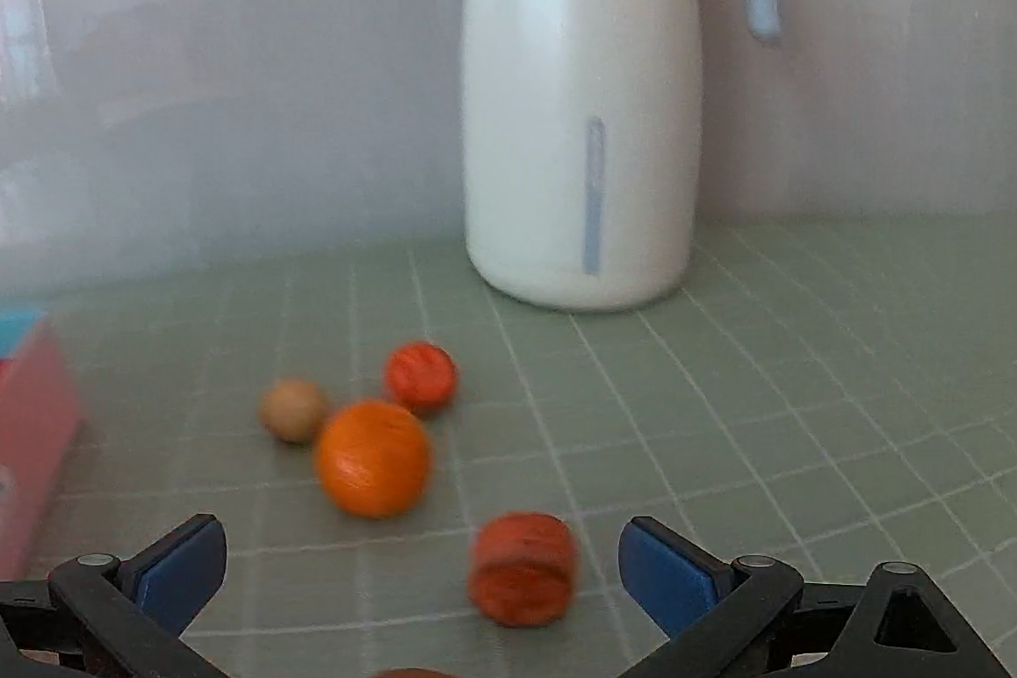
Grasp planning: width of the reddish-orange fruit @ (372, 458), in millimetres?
38mm
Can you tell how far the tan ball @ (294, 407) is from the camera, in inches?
9.8in
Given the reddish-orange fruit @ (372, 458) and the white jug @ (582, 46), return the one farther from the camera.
the white jug
